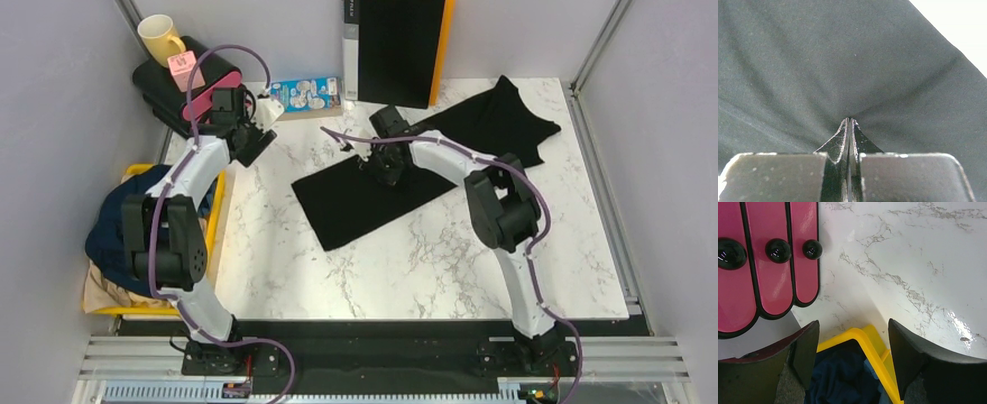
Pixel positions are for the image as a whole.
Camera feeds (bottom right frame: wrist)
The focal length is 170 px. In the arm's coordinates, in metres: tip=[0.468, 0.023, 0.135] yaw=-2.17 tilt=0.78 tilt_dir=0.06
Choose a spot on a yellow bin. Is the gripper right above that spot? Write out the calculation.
Yellow bin: at (876, 357)
Where the gripper would land: (895, 296)
Gap right in the picture ~ -0.003 m
Gap up in the picture ~ -0.074 m
Picture right, in the arm's axes = (cos(yaw), sin(yaw)) = (cos(-2.17), sin(-2.17)) = (-0.564, -0.826)
Picture up, in the arm's axes = (-sin(yaw), cos(yaw)) = (0.826, -0.564)
Move = gap right * picture right + gap up * picture up = -0.003 * (-0.564, -0.826) + (-0.074) * (0.826, -0.564) = (-0.059, 0.044) m
New position = tip + move = (0.468, 0.023) + (-0.059, 0.044) = (0.409, 0.067) m
Distance to move = sqrt((-0.059)**2 + 0.044**2) = 0.074 m
Lined up (within 0.02 m)? 0.074 >= 0.02, so no
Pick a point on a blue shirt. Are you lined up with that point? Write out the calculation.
Blue shirt: at (840, 378)
Where the gripper would land: (895, 296)
Gap right in the picture ~ -0.042 m
Gap up in the picture ~ -0.102 m
Picture right, in the arm's axes = (cos(yaw), sin(yaw)) = (cos(-2.17), sin(-2.17)) = (-0.564, -0.826)
Picture up, in the arm's axes = (-sin(yaw), cos(yaw)) = (0.826, -0.564)
Move = gap right * picture right + gap up * picture up = -0.042 * (-0.564, -0.826) + (-0.102) * (0.826, -0.564) = (-0.061, 0.092) m
New position = tip + move = (0.468, 0.023) + (-0.061, 0.092) = (0.407, 0.115) m
Distance to move = sqrt((-0.061)**2 + 0.092**2) = 0.110 m
Lined up (within 0.02 m)? 0.110 >= 0.02, so no
